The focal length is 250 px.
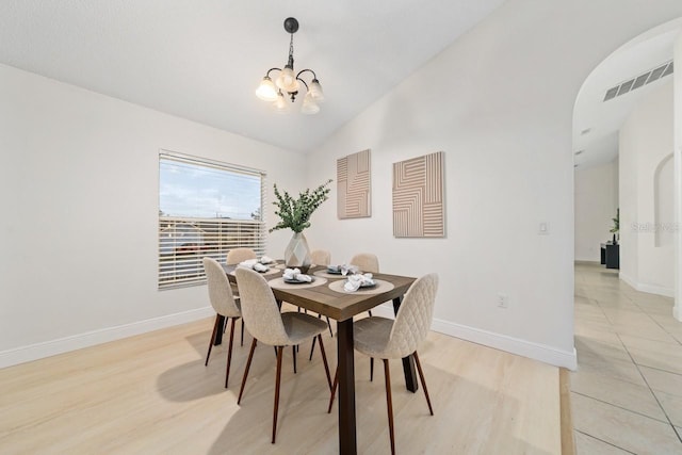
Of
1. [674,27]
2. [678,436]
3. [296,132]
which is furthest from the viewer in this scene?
[296,132]

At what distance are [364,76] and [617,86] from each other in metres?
3.58

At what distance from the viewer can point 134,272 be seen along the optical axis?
2.60 m

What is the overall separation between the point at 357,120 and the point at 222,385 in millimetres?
3304

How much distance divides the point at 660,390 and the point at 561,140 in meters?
1.84

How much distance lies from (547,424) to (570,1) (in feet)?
9.79

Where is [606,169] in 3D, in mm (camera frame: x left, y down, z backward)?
(-7870, -1703, -7352)

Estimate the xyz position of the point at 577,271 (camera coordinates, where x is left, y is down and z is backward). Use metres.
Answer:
(-5.87, 1.09, -6.17)

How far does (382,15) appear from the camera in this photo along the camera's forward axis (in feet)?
7.07

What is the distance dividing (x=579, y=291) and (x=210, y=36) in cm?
614

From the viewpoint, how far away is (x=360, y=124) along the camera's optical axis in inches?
135

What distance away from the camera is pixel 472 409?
151 cm

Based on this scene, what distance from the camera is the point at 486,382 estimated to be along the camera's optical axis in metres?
1.79

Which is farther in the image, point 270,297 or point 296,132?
point 296,132

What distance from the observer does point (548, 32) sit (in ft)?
6.67

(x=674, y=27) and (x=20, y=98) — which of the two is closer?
(x=674, y=27)

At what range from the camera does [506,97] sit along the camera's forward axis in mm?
2244

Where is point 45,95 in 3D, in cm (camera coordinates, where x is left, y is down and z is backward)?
(257, -115, -216)

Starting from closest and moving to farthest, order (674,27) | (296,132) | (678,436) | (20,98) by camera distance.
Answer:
(678,436), (674,27), (20,98), (296,132)

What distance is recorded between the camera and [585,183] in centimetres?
763

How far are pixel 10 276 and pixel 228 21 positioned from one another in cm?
272

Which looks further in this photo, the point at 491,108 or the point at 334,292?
the point at 491,108

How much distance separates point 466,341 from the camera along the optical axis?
8.04ft
